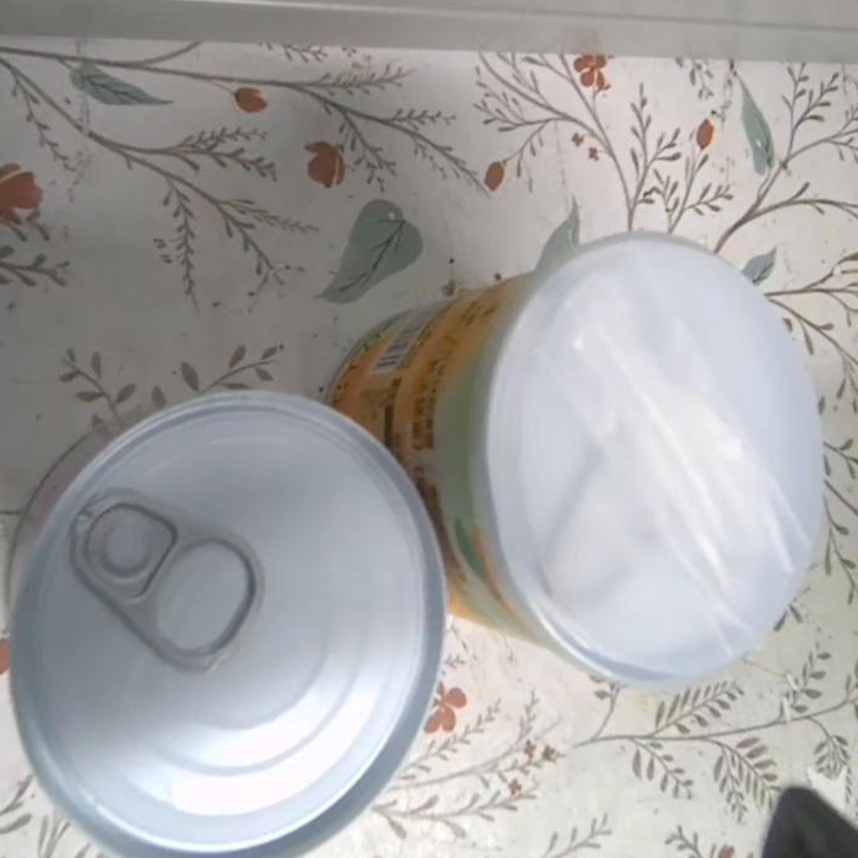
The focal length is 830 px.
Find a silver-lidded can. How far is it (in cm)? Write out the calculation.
Position in the image: (222, 588)
Opposite edges: (9, 634), (443, 634)
Span in the image = 443 - 9 = 434 px
Real span ~ 7.4 cm
Depth = focal length * real span / span in the image = 830 * 7.4 / 434 = 14.2 cm
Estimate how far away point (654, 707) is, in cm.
24.6
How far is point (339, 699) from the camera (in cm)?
14.6
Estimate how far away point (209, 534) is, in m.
0.14
